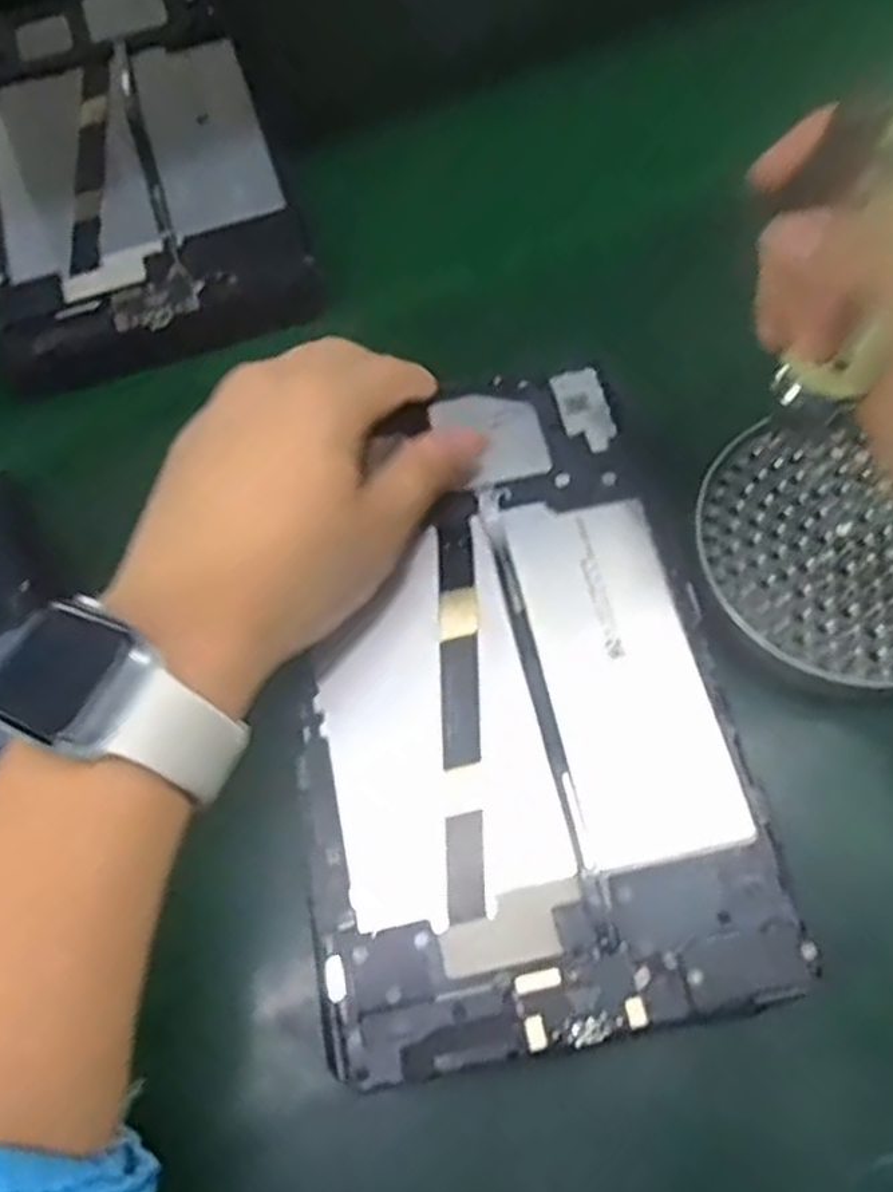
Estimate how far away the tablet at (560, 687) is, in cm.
33.5
